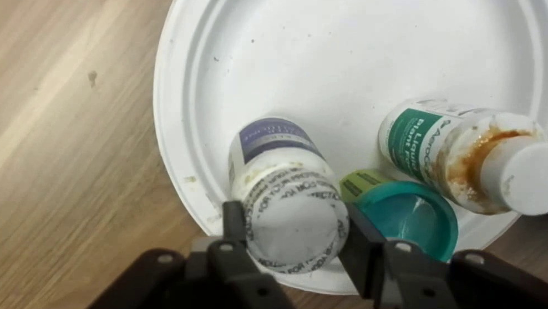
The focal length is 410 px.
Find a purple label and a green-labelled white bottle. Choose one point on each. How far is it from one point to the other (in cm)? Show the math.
Purple label: at (277, 139), depth ≈ 18.8 cm
Green-labelled white bottle: at (420, 135), depth ≈ 18.4 cm
Difference across the image ≈ 6.4 cm
Depth difference = 18.8 − 18.4 = 0.4 cm
Straight-line distance = √(difference across the image² + depth difference²) = √(6.4² + 0.4²) = 6.4 cm
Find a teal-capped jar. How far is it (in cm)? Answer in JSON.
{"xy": [406, 214], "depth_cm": 18.9}
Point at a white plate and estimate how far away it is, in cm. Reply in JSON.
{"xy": [359, 41], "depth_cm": 22.0}
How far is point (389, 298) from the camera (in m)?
0.112
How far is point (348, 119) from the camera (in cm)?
23.0
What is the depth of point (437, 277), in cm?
10.4
